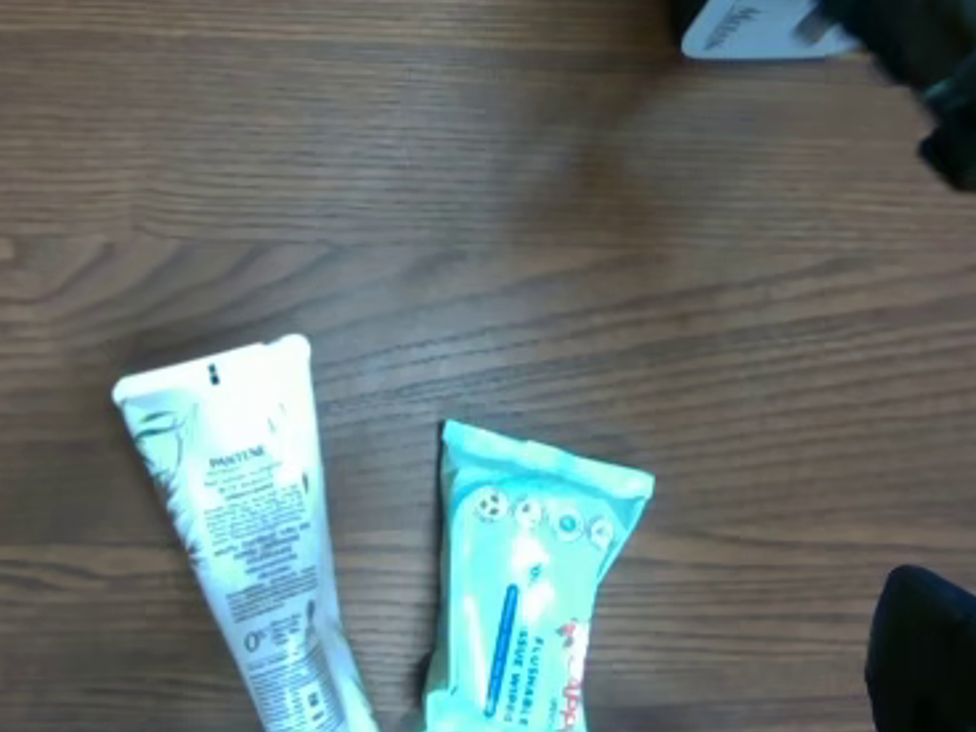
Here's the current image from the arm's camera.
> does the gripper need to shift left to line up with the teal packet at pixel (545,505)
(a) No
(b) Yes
a
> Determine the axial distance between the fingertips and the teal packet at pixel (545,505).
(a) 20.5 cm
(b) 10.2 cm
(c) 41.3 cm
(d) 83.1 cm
a
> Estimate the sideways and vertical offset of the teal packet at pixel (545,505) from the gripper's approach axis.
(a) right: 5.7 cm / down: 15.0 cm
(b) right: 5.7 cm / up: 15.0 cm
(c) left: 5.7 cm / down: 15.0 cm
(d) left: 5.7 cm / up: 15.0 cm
a
